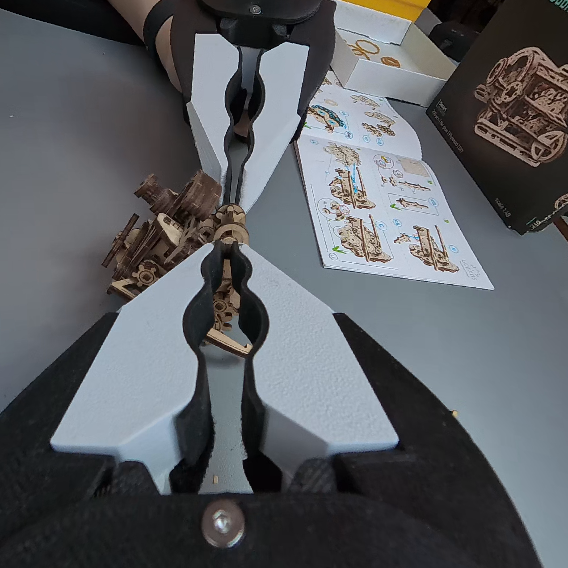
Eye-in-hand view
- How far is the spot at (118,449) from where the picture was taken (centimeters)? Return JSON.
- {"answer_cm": 6.0}
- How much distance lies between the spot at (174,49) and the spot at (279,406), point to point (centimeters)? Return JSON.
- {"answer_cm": 19.5}
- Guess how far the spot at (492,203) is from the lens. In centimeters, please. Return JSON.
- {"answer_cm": 37.9}
